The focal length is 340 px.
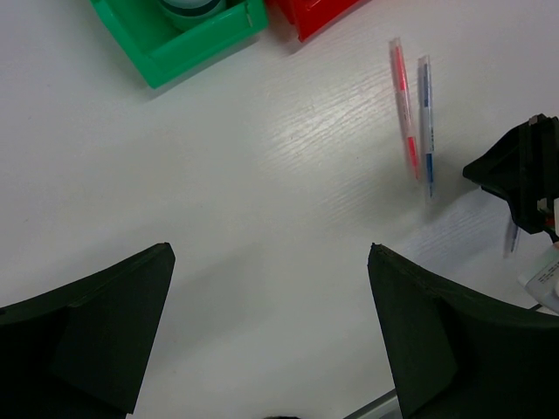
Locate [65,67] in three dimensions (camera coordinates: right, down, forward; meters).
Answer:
(-0.202, -0.132, 0.315)

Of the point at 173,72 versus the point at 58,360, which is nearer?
the point at 58,360

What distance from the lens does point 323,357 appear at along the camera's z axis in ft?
1.211

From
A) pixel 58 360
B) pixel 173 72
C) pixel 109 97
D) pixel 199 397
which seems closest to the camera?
pixel 58 360

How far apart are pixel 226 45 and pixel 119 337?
10.80 inches

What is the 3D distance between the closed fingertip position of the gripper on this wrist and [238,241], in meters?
0.202

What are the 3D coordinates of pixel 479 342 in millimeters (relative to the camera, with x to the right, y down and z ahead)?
(38, 26, 66)

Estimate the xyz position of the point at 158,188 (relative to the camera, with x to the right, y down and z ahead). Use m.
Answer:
(-0.121, -0.020, 0.333)

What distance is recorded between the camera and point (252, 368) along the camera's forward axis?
14.19 inches

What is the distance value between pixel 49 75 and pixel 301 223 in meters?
0.276

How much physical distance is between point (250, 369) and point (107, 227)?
206 millimetres

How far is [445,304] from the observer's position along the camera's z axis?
0.081 meters

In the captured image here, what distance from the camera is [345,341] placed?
371 mm

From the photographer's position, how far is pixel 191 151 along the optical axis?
33.4 centimetres

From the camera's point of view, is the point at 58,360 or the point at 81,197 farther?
the point at 81,197

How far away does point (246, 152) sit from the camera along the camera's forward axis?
0.341 metres

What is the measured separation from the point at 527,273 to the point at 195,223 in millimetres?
284

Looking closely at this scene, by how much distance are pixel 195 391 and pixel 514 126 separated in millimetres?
448

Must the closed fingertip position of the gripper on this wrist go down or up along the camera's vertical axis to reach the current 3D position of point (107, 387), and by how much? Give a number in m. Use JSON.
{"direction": "down", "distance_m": 0.032}

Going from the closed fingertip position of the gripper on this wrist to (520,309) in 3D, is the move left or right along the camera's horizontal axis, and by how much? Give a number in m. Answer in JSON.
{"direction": "right", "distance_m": 0.062}

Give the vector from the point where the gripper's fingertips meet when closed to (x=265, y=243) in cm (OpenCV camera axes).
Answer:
(-1.1, 1.5, 20.1)

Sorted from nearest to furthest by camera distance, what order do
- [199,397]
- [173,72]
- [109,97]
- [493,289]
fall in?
[173,72] → [109,97] → [199,397] → [493,289]

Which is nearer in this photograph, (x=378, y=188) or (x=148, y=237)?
(x=148, y=237)

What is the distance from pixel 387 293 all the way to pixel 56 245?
326 mm

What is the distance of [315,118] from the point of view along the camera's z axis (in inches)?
13.64

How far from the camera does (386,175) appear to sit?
0.361m

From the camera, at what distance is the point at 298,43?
1.111ft
